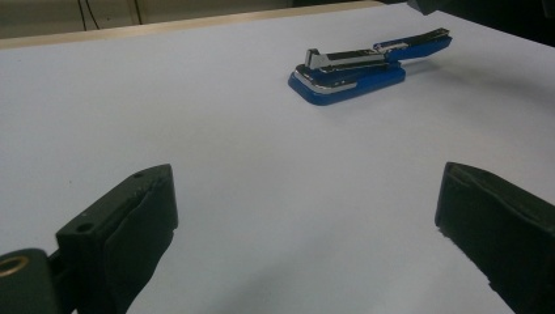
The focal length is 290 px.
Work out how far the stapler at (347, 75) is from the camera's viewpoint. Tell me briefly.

28.6 centimeters or so.

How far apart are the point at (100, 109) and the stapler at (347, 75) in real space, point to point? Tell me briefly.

About 22.9 centimeters apart.

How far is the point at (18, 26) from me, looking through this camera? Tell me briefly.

Roughly 104.6 centimeters from the viewpoint.

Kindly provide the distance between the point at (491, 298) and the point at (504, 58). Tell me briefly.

Around 40.0 centimeters.

